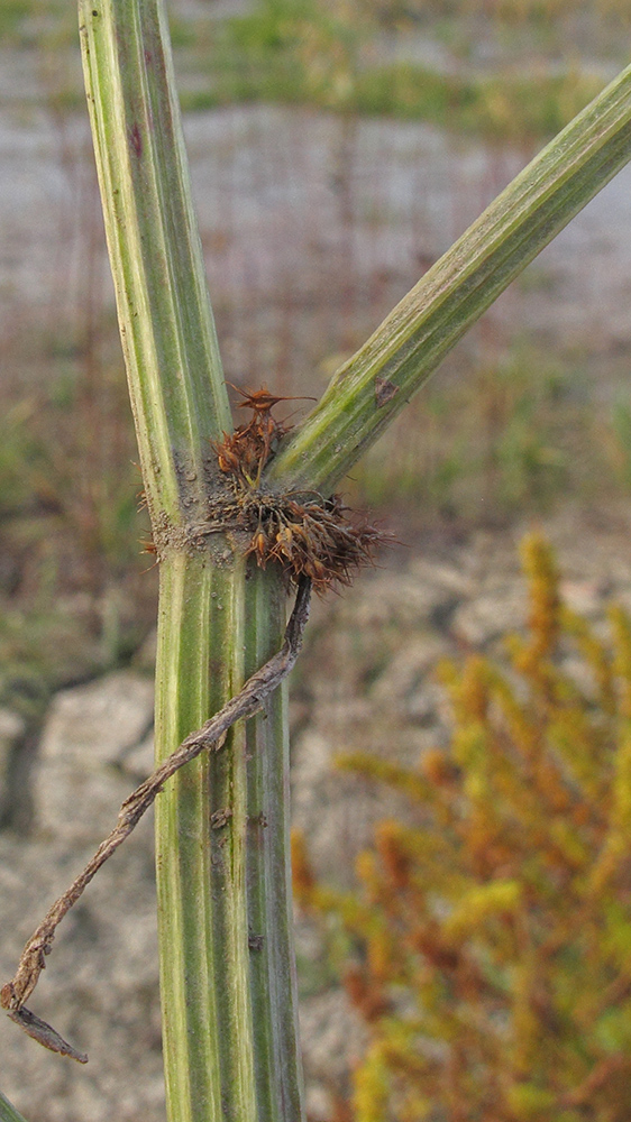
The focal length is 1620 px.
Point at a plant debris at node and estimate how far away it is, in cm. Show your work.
Pixel: (292, 514)
Opposite edges: (238, 391), (346, 584)
Size in the image = √((346 − 238)² + (584 − 391)²) = 221 px
True size ≈ 2.4 cm
Distance = focal length × true size / size in the image = 1620 × 2.4 / 221 = 17.6 cm
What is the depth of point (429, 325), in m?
0.170
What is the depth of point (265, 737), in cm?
17.2
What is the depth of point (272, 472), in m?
0.177
